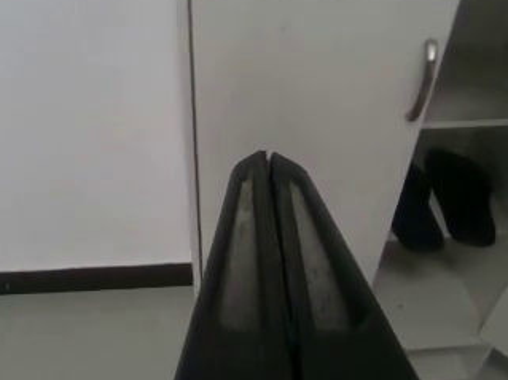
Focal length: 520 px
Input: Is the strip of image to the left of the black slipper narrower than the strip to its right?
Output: no
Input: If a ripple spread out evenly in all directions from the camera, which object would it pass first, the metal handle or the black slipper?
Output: the metal handle
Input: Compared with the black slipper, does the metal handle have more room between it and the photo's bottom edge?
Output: yes
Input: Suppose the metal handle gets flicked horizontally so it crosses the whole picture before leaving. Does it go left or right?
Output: left
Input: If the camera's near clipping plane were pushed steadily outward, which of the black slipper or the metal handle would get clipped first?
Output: the metal handle
